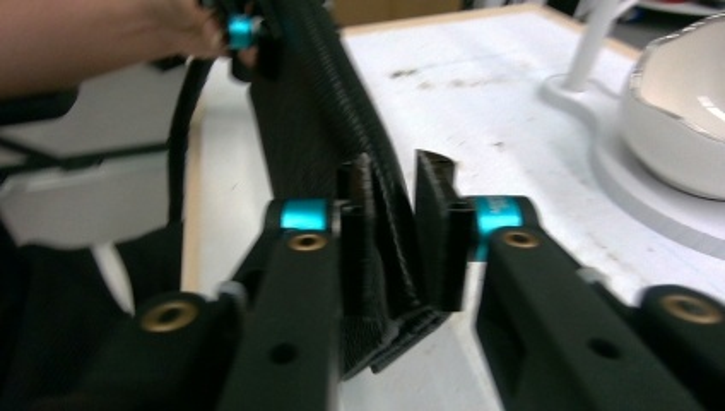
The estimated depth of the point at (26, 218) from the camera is 1.203m.
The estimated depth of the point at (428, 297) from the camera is 0.099m.
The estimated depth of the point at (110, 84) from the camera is 1.857m.
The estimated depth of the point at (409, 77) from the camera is 0.430m.
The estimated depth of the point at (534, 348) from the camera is 0.055m.
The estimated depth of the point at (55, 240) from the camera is 1.129m.
